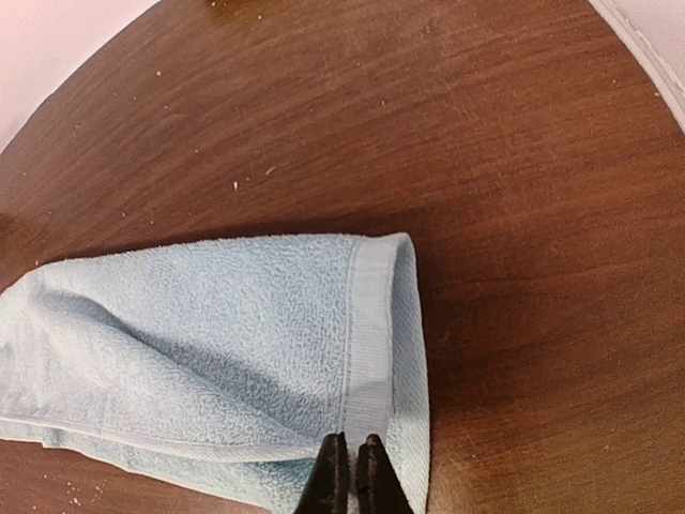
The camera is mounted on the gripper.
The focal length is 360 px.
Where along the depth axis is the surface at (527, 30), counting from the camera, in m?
0.167 meters
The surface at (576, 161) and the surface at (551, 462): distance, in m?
0.136 meters
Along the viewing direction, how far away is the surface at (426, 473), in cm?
13.2 centimeters
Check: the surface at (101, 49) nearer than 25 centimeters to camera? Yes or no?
no
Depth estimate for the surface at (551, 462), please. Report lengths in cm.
11.9 centimeters
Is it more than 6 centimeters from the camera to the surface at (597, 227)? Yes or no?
yes
